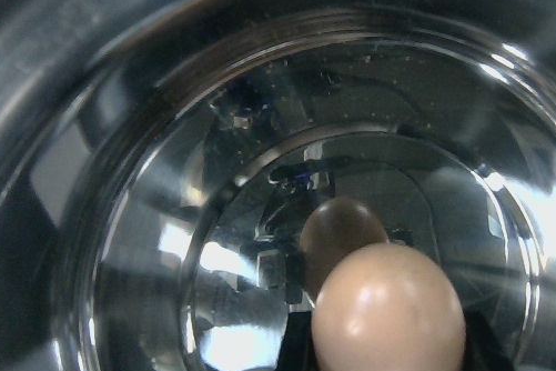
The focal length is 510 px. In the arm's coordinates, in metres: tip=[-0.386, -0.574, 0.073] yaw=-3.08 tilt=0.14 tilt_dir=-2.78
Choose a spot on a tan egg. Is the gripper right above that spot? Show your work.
Tan egg: pixel (388, 329)
Going straight down, the gripper lands at: (384, 342)
Offset right in the picture: about -0.006 m
Offset up in the picture: about 0.018 m
Picture right, in the arm's axes = (cos(yaw), sin(yaw)) = (cos(-3.08), sin(-3.08)) = (-0.998, -0.062)
Picture up, in the arm's axes = (-sin(yaw), cos(yaw)) = (0.062, -0.998)
Move = offset right * picture right + offset up * picture up = -0.006 * (-0.998, -0.062) + 0.018 * (0.062, -0.998) = (0.007, -0.018) m
New position = tip + move = (-0.386, -0.574) + (0.007, -0.018) = (-0.379, -0.592) m
Length of the move = sqrt(0.007^2 + (-0.018)^2) = 0.019 m
Lined up (within 0.02 m)? 0.019 < 0.02, so yes
